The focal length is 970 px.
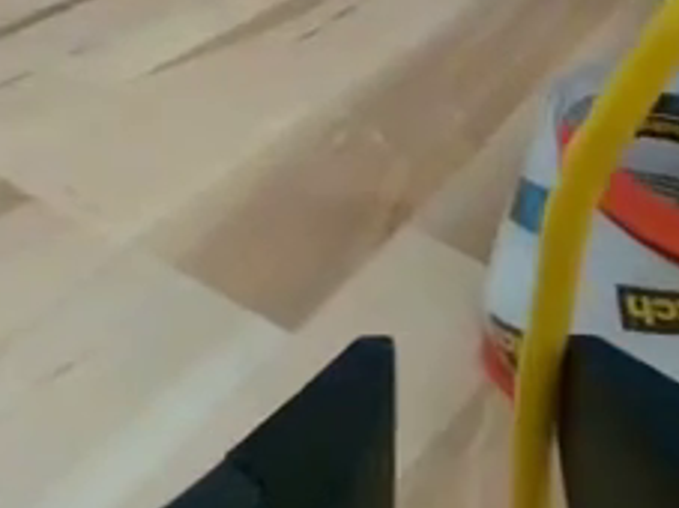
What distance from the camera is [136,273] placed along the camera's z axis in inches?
8.45

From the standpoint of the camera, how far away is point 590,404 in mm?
88

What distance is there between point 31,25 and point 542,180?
0.17 metres

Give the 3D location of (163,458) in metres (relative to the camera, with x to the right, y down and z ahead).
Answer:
(-0.032, 0.037, 0.180)

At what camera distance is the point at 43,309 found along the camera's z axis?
20.1cm

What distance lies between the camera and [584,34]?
35.9 cm

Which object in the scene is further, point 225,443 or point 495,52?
point 495,52

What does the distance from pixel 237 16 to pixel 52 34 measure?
2.41 inches

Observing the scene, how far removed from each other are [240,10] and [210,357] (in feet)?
0.51

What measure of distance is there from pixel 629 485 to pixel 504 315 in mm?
132

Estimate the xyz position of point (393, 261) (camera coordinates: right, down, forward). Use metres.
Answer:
(0.013, 0.002, 0.235)

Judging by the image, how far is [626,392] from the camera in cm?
8.6

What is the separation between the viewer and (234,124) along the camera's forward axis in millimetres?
266

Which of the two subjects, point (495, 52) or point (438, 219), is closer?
point (438, 219)

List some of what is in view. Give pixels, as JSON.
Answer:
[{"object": "yellow cord", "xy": [617, 118]}]

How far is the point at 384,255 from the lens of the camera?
0.775ft

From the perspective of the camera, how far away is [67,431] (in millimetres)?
180

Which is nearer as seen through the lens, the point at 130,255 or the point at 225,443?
the point at 225,443
